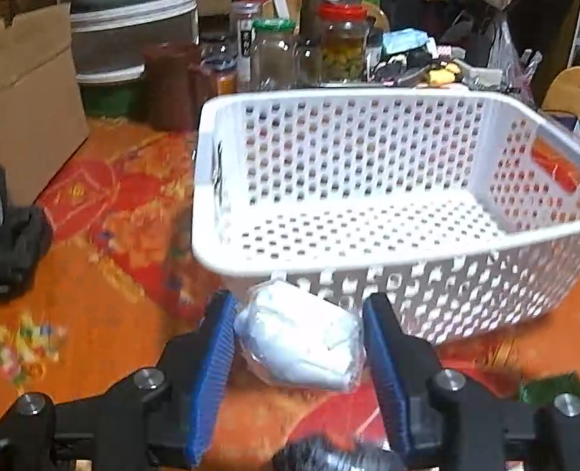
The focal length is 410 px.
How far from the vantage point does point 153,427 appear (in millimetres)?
68

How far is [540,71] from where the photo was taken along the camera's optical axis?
115.0 cm

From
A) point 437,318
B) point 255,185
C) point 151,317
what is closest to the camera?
point 437,318

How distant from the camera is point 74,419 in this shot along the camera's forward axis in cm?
6.9

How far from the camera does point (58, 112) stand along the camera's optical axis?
53.3 cm

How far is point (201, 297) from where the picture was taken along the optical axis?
1.267 ft

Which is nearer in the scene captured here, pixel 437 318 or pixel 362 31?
pixel 437 318

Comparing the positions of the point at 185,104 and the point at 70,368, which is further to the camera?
the point at 185,104

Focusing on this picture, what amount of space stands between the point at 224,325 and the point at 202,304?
27.9cm

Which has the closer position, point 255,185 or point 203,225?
point 203,225

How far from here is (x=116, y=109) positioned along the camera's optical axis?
2.311 ft

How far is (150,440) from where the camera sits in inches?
2.57

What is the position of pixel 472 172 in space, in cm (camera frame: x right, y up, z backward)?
(24.3, 8.1, -49.7)

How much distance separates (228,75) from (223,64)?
0.025 m

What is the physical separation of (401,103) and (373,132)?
4.7 cm

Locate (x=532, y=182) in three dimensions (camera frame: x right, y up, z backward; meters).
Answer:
(0.275, 0.055, -0.398)

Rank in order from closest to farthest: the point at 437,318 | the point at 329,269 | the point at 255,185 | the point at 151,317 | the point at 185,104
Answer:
the point at 329,269 < the point at 437,318 < the point at 151,317 < the point at 255,185 < the point at 185,104

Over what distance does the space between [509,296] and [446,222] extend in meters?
0.192

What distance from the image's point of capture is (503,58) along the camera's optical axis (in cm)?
104.4

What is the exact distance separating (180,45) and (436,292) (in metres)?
0.604

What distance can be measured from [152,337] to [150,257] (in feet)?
0.355

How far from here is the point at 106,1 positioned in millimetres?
600

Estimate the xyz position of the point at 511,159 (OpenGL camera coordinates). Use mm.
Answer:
(267, 88, -431)
